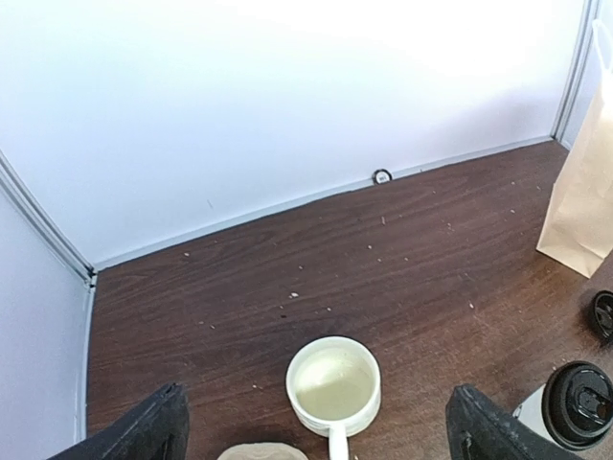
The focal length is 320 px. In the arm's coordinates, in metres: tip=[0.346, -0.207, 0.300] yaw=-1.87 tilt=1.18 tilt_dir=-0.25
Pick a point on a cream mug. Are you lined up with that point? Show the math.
Cream mug: pixel (333, 383)
Spot straight below the gripper: below the image
Gap right in the image ≈ -0.011 m
Gap up in the image ≈ 0.095 m
Image right, in the arm's axes = (cos(yaw), sin(yaw)) = (cos(-1.87), sin(-1.87)) = (-0.295, -0.956)
Image up, in the arm's axes = (-sin(yaw), cos(yaw)) = (0.956, -0.295)
Move = gap right × image right + gap up × image up = -0.011 × (-0.295, -0.956) + 0.095 × (0.956, -0.295) = (0.094, -0.018) m
Goal = tip + move = (0.346, -0.207) + (0.094, -0.018) = (0.440, -0.225) m
Distance to move = √(0.094² + (-0.018)²) = 0.096 m
Lined up (within 0.02 m)? 0.096 ≥ 0.02, so no
